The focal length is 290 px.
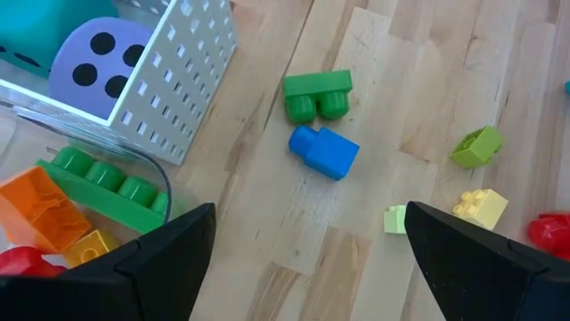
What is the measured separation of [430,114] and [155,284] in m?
0.301

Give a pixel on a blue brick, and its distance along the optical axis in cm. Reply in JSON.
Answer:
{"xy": [322, 152], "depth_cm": 25.1}

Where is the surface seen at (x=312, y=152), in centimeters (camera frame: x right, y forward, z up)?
(2.1, 25.1, 1.0)

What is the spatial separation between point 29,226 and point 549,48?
1.694ft

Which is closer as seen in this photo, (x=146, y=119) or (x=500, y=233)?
(x=146, y=119)

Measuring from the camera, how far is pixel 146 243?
7.2cm

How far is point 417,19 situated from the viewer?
1.039 ft

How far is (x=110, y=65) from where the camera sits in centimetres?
20.2

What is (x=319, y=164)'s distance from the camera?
251 mm

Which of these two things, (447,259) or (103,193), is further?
(103,193)

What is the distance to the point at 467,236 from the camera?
0.075m

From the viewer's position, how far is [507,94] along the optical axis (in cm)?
30.3

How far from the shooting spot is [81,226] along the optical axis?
0.779 feet

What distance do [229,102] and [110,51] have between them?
0.111 m

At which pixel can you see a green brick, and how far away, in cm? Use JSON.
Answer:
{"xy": [318, 93], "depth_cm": 26.3}

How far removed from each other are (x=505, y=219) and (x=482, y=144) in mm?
82

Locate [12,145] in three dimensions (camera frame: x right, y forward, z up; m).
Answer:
(-0.261, 0.271, 0.016)

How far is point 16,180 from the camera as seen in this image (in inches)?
7.96

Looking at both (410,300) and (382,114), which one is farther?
(382,114)
